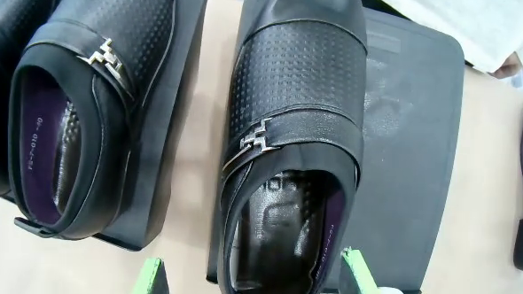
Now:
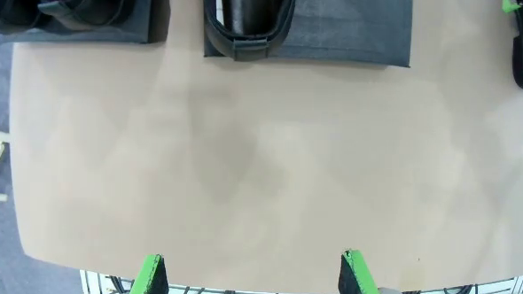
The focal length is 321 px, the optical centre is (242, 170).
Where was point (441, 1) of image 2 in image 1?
[459, 193]
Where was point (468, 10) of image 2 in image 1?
[483, 198]
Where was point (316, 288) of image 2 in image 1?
out of view
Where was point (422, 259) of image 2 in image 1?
out of view
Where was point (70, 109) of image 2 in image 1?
[49, 272]
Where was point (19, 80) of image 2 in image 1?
out of view
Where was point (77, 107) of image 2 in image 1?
[57, 273]
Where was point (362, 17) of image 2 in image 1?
[386, 246]
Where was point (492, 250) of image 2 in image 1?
out of view
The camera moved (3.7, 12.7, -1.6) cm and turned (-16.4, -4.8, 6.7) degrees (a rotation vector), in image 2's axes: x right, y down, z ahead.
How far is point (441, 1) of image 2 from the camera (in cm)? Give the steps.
In image 1: (459, 193)
Lens distortion: too large to triangulate
Depth ≈ 32.5 cm
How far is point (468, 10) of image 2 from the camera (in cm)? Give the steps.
In image 1: (483, 198)
Lens distortion: too large to triangulate
Depth ≈ 32.4 cm
